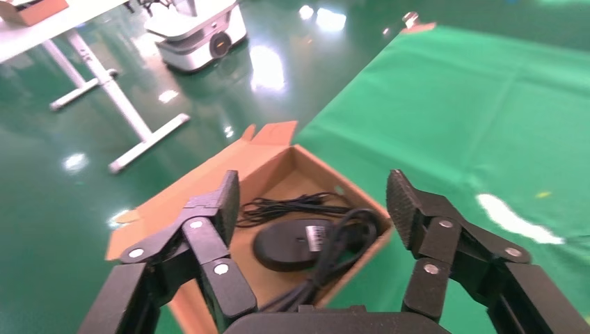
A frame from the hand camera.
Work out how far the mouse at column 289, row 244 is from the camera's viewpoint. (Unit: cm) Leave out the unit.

36.4

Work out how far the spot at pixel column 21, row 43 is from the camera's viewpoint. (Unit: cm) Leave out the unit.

100.3

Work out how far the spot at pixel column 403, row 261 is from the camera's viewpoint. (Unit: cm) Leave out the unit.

36.0

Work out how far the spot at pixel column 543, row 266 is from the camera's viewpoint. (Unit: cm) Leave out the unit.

33.4

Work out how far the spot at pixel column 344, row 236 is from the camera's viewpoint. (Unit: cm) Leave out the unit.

34.8

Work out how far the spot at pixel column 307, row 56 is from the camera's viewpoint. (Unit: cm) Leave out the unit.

215.5

